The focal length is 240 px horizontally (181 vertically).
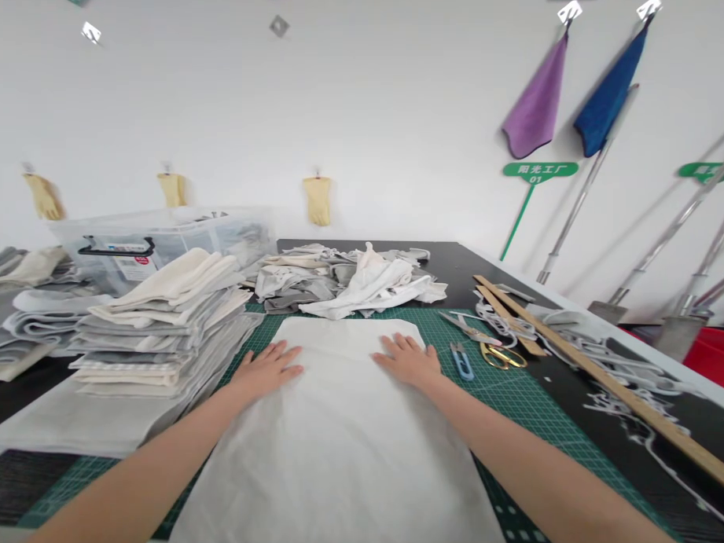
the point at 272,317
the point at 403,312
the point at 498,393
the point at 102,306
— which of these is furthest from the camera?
the point at 403,312

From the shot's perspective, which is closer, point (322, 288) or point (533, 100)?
point (322, 288)

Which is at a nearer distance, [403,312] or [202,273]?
[202,273]

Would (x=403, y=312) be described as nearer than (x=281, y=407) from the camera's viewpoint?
No

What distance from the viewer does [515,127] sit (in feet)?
3.39

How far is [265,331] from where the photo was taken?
50.7 centimetres

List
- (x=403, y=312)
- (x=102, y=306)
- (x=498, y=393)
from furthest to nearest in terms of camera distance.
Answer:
(x=403, y=312)
(x=498, y=393)
(x=102, y=306)

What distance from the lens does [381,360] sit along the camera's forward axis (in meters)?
0.43

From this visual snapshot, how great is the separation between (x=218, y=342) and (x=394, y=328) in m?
0.35

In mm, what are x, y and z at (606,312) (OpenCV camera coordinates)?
(1304, 294, 1448)

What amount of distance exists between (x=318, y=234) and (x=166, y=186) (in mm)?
840

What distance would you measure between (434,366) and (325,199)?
105.7cm

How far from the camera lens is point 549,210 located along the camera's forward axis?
4.221 feet

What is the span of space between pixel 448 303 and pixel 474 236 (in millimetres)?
801

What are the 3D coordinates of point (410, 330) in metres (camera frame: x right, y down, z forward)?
(0.102, 0.168, 0.535)

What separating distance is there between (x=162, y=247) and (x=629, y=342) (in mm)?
1091

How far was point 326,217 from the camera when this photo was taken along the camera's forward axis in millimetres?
1212

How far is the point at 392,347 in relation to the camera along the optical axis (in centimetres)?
46.9

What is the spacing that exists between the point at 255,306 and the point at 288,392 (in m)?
0.32

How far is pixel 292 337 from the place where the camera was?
0.49 m

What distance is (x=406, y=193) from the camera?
1.16 metres

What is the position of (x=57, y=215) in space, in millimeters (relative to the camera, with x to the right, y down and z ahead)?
(-1984, -487, 1357)

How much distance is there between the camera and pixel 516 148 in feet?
3.65
